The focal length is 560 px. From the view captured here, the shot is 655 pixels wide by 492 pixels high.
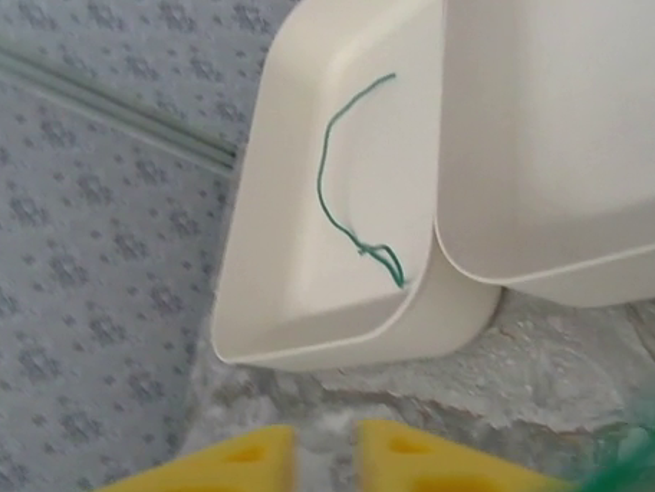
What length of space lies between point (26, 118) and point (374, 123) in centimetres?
46.9

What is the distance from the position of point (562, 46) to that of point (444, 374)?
22.2cm

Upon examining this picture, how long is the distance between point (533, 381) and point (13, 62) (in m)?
0.711

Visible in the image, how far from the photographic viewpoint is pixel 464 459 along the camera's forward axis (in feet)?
0.251

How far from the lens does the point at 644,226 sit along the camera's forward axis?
0.277 meters

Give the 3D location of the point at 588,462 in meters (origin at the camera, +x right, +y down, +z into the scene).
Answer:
(0.123, 0.102, 0.267)

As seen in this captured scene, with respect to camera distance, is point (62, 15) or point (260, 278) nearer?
point (260, 278)

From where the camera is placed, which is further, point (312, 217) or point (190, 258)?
point (190, 258)

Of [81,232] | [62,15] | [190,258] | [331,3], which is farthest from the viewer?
[190,258]

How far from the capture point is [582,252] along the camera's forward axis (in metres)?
0.298

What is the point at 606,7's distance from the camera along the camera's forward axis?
33.8cm

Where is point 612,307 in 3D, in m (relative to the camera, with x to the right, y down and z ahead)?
(0.142, 0.030, 0.281)

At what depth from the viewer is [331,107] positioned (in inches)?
23.42

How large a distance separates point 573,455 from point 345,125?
0.375m

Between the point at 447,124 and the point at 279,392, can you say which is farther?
the point at 279,392

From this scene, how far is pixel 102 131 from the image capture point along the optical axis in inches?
30.02

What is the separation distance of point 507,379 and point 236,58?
0.515m

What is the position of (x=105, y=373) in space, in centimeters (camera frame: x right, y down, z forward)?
(-27.1, 15.5, 68.0)

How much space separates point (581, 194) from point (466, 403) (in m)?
0.137

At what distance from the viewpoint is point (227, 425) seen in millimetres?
562

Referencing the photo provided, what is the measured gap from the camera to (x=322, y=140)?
1.908 feet

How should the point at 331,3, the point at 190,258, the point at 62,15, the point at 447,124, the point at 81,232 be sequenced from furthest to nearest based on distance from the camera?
the point at 190,258, the point at 81,232, the point at 62,15, the point at 331,3, the point at 447,124

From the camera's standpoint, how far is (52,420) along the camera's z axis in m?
0.632
